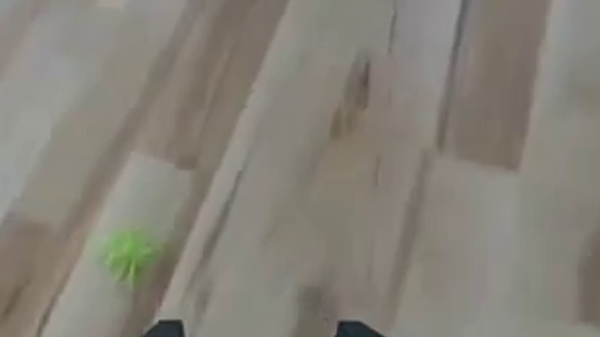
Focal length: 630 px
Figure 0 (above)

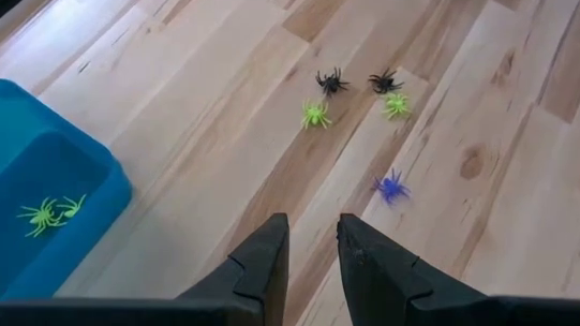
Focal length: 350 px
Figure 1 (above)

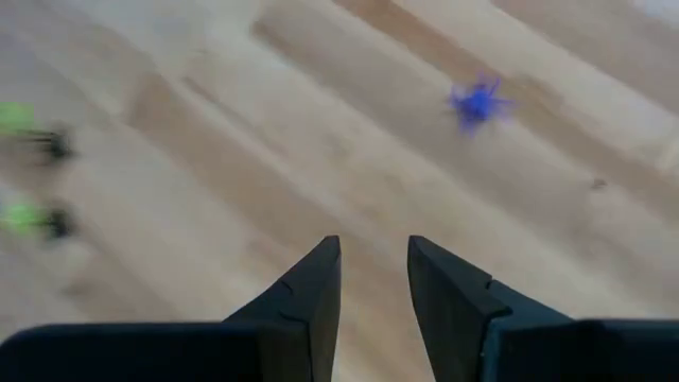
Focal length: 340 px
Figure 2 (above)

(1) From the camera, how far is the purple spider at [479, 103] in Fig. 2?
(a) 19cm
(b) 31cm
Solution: (a) 19cm
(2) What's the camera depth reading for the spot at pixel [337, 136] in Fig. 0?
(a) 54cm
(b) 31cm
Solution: (b) 31cm
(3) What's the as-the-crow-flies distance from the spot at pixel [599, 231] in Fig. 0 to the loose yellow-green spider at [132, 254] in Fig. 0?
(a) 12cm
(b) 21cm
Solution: (b) 21cm
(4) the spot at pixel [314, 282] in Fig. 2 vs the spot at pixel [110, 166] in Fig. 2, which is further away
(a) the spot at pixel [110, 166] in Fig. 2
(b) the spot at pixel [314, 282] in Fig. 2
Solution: (a) the spot at pixel [110, 166] in Fig. 2
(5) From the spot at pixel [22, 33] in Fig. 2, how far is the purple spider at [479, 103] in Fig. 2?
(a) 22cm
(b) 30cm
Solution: (b) 30cm
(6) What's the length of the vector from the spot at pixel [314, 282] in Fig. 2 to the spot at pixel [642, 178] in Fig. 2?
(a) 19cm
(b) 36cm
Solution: (a) 19cm
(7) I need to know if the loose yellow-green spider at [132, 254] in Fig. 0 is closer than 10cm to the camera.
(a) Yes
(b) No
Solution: (b) No
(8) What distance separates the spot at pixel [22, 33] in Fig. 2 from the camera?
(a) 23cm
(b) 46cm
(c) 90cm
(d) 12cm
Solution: (a) 23cm
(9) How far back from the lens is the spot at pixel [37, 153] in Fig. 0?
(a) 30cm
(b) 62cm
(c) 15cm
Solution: (a) 30cm
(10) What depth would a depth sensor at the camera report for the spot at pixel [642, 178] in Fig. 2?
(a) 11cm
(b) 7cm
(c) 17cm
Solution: (c) 17cm
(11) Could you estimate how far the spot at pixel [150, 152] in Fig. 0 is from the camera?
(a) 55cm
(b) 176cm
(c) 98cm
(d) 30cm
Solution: (d) 30cm
